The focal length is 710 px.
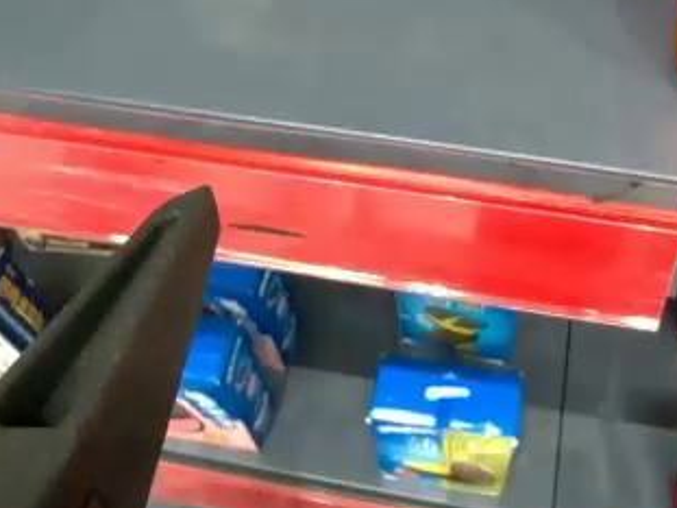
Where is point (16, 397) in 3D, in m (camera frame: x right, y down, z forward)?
(-0.035, 0.016, 0.085)

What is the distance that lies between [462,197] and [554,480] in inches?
16.37

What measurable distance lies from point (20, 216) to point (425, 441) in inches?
12.65

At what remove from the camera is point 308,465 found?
572 mm

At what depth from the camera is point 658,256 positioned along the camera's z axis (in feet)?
0.677

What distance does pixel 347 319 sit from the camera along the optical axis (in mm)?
630

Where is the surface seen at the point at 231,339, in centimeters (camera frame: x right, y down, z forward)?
(-7.3, 6.0, 52.3)

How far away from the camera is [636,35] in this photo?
0.743 ft

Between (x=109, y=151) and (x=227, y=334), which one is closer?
(x=109, y=151)

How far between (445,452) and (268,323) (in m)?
0.170

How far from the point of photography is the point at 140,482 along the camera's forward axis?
3.78 inches

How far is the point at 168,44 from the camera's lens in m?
0.249

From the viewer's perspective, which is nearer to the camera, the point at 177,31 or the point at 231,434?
the point at 177,31

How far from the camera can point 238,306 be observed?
0.537 m

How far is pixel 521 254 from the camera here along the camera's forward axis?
220 millimetres

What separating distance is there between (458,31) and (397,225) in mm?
71

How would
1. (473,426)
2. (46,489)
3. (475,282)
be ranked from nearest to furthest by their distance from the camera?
(46,489)
(475,282)
(473,426)

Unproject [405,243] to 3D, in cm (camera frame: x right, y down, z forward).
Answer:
(2.2, -0.4, 23.1)

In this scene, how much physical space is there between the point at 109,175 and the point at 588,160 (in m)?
0.154

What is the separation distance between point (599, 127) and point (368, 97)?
73mm

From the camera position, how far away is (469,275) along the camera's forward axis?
233 mm

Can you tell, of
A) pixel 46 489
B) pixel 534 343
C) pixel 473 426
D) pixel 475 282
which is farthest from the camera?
pixel 534 343

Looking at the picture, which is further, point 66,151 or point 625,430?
point 625,430
